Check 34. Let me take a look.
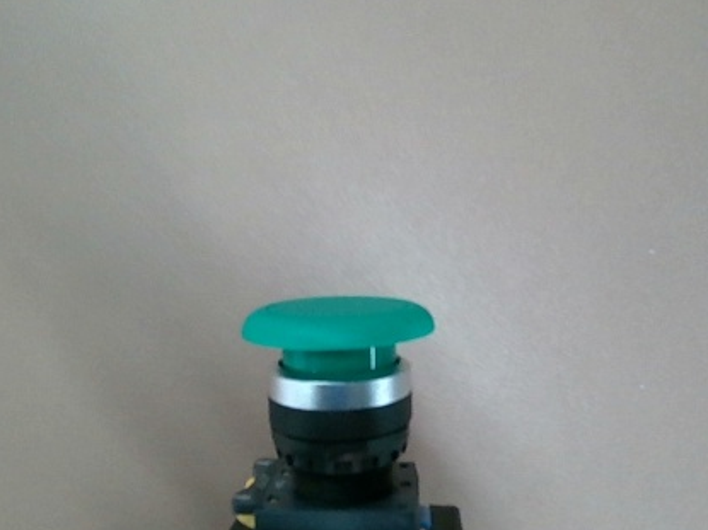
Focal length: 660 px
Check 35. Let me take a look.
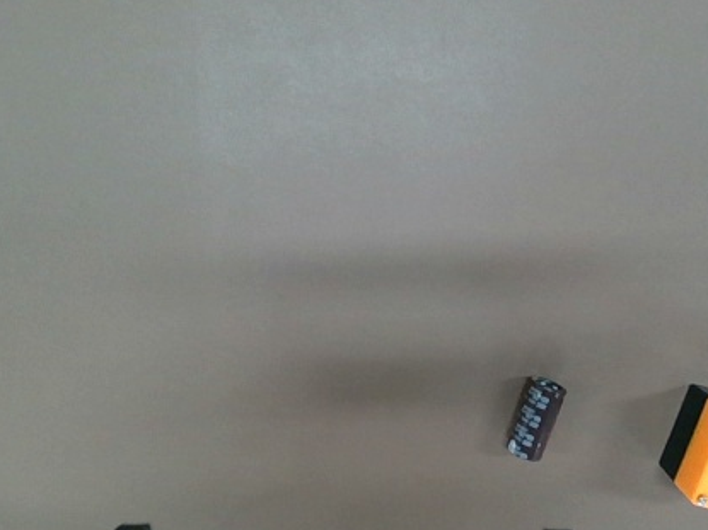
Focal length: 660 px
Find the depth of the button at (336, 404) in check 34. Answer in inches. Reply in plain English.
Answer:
Approximately 5.0 inches.
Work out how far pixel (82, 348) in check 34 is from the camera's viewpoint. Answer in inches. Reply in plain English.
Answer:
Close to 10.1 inches.
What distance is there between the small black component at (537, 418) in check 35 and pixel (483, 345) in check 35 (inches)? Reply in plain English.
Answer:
Somewhere around 2.8 inches.
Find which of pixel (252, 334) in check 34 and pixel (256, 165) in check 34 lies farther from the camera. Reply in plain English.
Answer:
The more distant is pixel (256, 165) in check 34.
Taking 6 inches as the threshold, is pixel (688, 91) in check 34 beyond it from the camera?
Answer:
Yep
